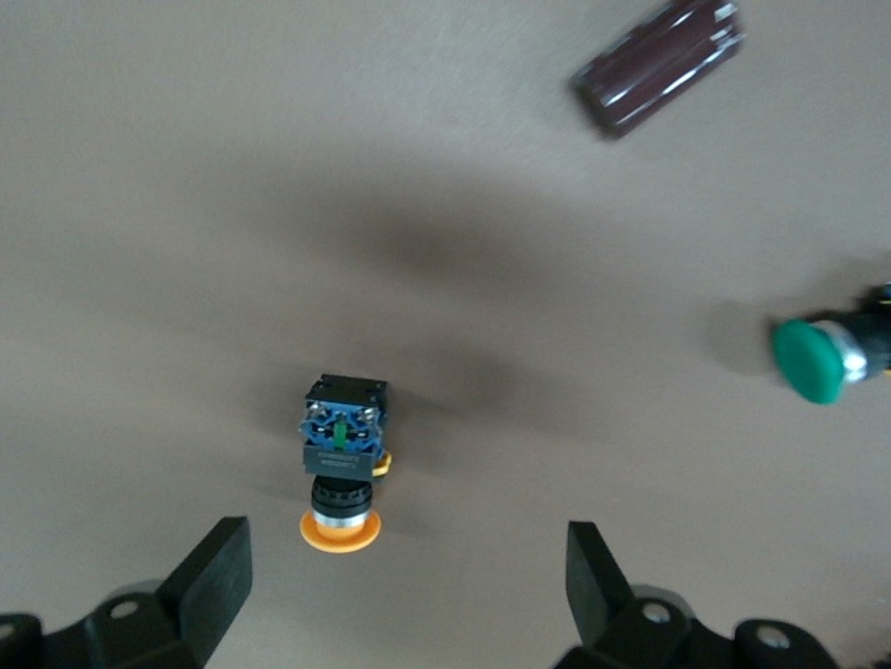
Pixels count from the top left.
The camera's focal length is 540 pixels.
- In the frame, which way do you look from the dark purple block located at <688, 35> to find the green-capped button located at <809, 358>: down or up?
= down
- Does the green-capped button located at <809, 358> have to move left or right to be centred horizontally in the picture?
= left
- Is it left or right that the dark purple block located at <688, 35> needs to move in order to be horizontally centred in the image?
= left
